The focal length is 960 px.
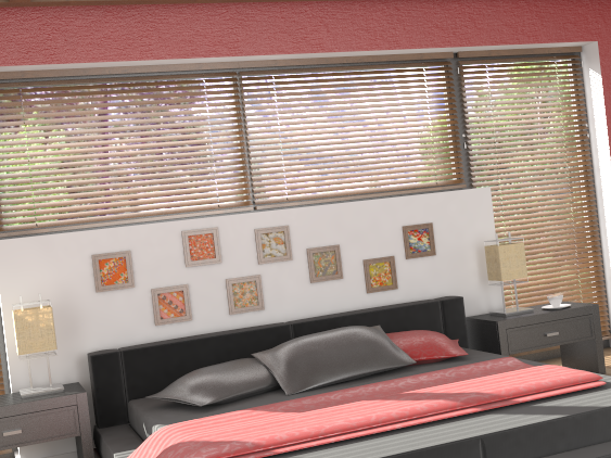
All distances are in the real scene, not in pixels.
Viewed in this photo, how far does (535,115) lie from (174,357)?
295 cm

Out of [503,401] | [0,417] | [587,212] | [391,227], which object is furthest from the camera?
[587,212]

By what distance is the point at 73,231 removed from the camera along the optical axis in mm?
5469

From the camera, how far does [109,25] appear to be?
17.6 feet

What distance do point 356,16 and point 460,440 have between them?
3212 mm

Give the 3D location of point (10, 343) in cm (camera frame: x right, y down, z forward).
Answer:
(-150, 58, 506)

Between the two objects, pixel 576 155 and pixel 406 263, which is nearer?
pixel 406 263

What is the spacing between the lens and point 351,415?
371cm

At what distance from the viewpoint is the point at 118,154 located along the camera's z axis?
217 inches

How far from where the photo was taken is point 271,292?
5497 mm

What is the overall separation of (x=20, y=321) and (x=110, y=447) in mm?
782

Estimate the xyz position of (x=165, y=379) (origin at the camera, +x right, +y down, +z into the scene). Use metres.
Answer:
(-0.73, 0.79, 5.11)

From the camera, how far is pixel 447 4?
19.7 ft

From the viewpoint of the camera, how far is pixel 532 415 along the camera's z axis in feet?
11.6

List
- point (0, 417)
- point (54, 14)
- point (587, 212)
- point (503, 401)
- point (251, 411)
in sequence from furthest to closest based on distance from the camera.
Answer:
point (587, 212) → point (54, 14) → point (0, 417) → point (251, 411) → point (503, 401)

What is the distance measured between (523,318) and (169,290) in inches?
79.3

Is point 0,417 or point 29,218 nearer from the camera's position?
point 0,417

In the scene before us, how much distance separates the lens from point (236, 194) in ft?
18.8

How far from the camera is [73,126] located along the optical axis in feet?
17.9

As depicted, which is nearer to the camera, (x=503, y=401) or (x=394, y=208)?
(x=503, y=401)

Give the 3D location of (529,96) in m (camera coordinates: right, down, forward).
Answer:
(1.50, -0.90, 6.37)

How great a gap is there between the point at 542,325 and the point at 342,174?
5.04ft

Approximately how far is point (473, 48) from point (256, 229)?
1904 mm
